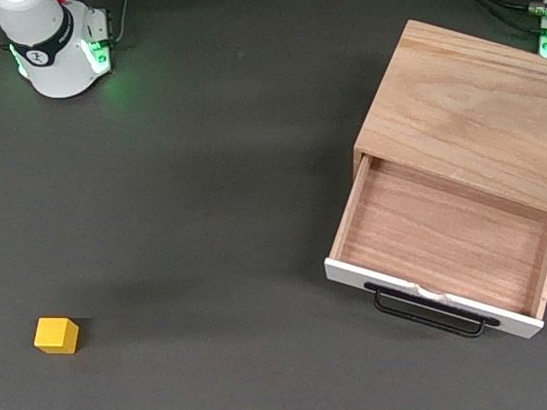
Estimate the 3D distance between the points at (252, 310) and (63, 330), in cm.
31.2
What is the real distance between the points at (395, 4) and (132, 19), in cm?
54.5
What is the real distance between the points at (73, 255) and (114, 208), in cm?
11.3
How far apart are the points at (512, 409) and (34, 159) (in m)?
0.976
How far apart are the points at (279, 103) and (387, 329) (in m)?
0.489
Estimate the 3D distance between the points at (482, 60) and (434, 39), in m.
0.083
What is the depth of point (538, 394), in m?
1.024
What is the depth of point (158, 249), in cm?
114.3
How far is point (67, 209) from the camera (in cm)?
117.8
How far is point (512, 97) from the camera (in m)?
0.974
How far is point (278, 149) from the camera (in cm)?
120.3
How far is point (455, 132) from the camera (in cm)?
95.8
